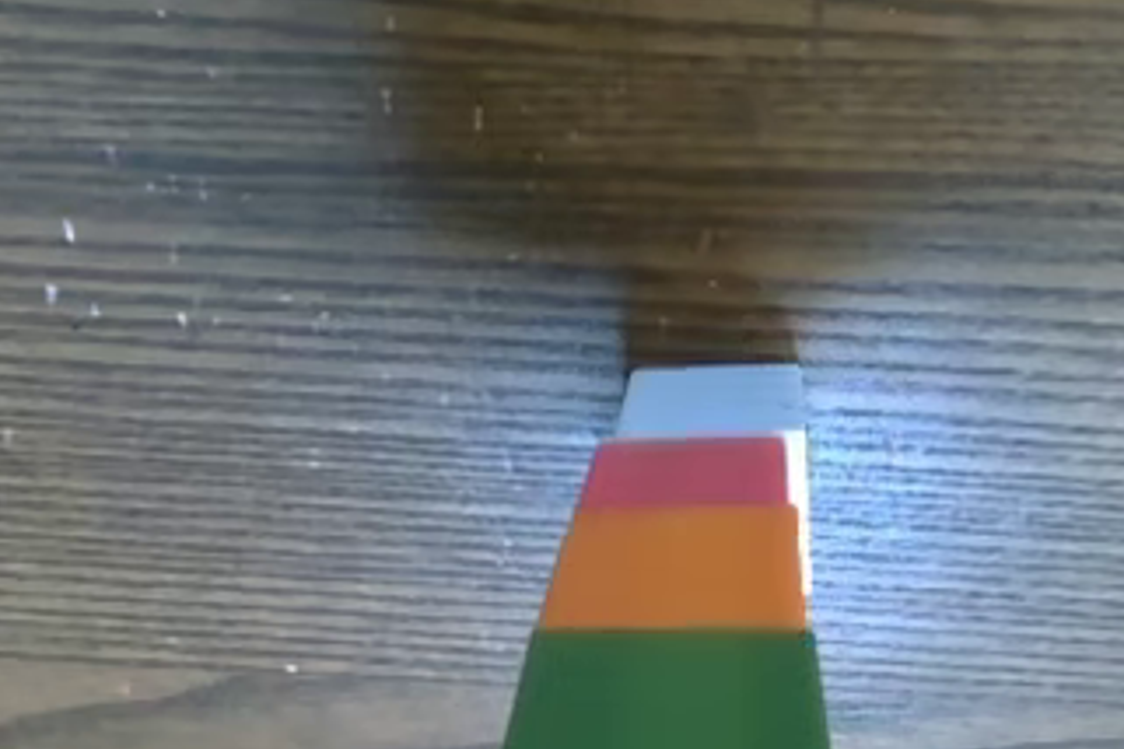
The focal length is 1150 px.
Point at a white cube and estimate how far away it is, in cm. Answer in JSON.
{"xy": [719, 400], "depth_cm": 16.3}
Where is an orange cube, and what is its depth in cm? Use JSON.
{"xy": [677, 568], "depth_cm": 11.6}
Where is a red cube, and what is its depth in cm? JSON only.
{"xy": [695, 474], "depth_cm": 13.6}
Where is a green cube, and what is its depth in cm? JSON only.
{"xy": [660, 743], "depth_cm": 9.3}
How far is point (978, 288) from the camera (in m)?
0.168
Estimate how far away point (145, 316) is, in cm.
17.7
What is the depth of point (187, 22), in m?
0.157
